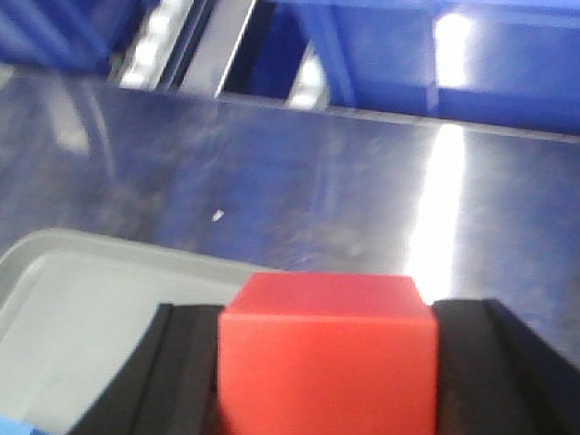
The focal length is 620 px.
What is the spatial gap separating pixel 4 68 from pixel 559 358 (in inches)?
25.20

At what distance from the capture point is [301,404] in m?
0.096

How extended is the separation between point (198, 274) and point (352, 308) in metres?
0.334

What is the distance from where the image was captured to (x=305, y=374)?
0.095 meters

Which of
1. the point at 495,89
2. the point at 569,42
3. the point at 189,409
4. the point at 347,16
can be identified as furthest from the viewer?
the point at 495,89

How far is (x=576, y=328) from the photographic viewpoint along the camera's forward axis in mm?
359

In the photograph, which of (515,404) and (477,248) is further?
(477,248)

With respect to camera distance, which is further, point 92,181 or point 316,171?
point 92,181

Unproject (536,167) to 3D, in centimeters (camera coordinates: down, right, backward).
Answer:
(-3.4, 16.8, -41.7)

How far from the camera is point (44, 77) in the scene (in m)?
0.584

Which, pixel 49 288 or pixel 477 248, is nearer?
pixel 477 248

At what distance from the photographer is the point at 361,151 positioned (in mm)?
456

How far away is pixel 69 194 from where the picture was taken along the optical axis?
497mm

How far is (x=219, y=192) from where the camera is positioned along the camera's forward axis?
0.463 meters

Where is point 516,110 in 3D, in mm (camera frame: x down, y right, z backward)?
(-76, 160, -431)

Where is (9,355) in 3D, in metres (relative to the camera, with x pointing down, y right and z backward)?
(0.091, -0.186, -0.440)

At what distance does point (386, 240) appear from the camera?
0.416m

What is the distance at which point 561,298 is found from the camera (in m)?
0.370

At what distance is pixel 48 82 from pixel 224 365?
1.789 ft

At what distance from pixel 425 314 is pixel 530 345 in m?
0.016

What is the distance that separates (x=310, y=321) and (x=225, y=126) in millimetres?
414

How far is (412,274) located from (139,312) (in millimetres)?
183

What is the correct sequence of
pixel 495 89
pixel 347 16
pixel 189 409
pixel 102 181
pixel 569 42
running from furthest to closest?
pixel 102 181 → pixel 495 89 → pixel 347 16 → pixel 569 42 → pixel 189 409
